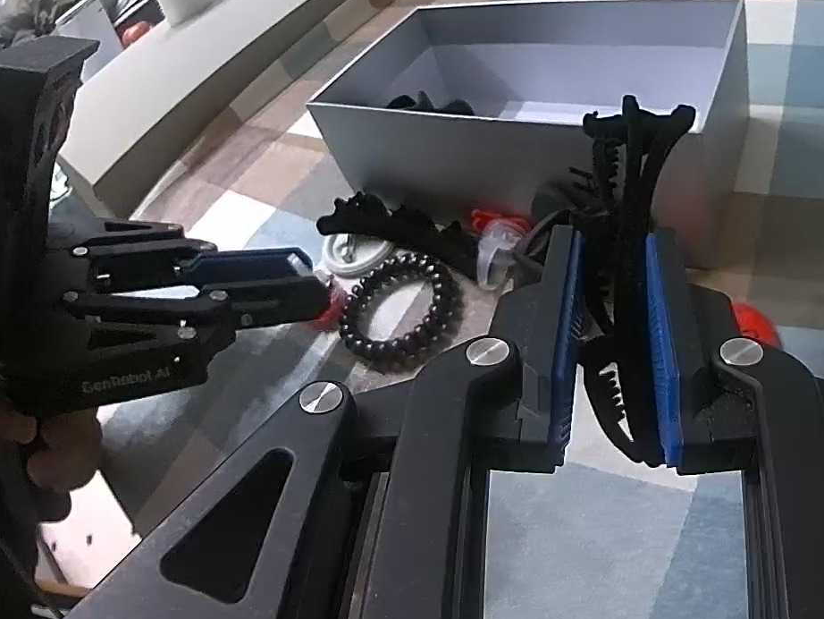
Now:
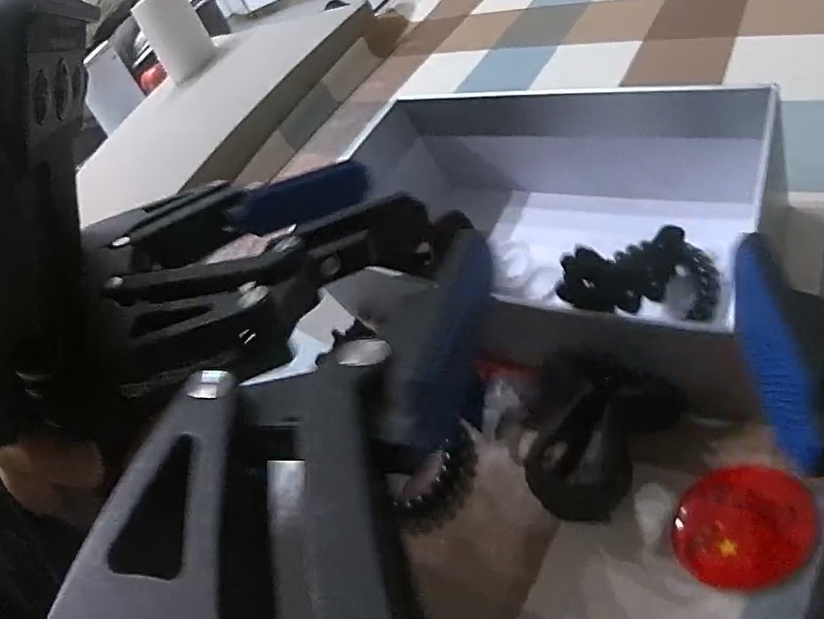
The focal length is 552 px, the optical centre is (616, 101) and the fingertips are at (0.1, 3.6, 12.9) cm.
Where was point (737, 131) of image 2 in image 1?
[704, 40]
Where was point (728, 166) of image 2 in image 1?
[696, 72]
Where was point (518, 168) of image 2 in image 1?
[514, 74]
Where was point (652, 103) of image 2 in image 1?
[635, 12]
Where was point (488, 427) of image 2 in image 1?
[481, 270]
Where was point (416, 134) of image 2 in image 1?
[426, 43]
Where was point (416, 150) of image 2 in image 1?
[423, 59]
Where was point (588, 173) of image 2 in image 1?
[575, 79]
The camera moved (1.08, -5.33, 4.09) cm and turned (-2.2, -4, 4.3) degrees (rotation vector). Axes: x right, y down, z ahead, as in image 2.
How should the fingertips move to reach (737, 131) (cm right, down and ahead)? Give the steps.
Match in image 1: (704, 40)
Lens distortion: small
With the camera's turn undone = (704, 40) rotated by (2.2, 4, -4.3) degrees = (739, 9)
Parallax in y = 9 − 131 = -122 px
Pixels from centre = 9 − 101 = -92 px
Depth = (focal length × move down − pixels from centre × move ahead) / parallax = (552 × (-5.33) − (-92) × 4.09) / (-122) = (-2942.16 − (-376.28)) / (-122) = -2565.88 / (-122) = 21.0 cm
Right of the camera = (x − centre x) × depth / focal length = (737 − 616) × 21.0 / 552 = 4.6 cm
Down from the camera = (y − centre y) × depth / focal length = (131 − 101) × 21.0 / 552 = 1.1 cm
Offset = (right, down, depth) − fingertips = (4.6, 1.1, 21.0) − (0.1, 3.6, 12.9) = (4.5, -2.5, 8.1) cm
Between the fingers? no
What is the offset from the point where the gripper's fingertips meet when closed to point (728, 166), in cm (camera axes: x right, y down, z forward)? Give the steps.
Match in image 1: (696, 72)
Lens distortion: small
With the camera's turn undone = (696, 72) rotated by (2.2, 4, -4.3) degrees = (733, 43)
Parallax in y = 43 − 166 = -123 px
Pixels from centre = 43 − 101 = -58 px
Depth = (focal length × move down − pixels from centre × move ahead) / parallax = (552 × (-5.33) − (-58) × 4.09) / (-123) = (-2942.16 − (-237.22)) / (-123) = -2704.94 / (-123) = 22.0 cm
Right of the camera ≈ 4.6 cm
Down from the camera ≈ 2.7 cm
Offset = (right, down, depth) − fingertips = (4.6, 2.7, 22.0) − (0.1, 3.6, 12.9) = (4.5, -0.9, 9.1) cm
Between the fingers? no
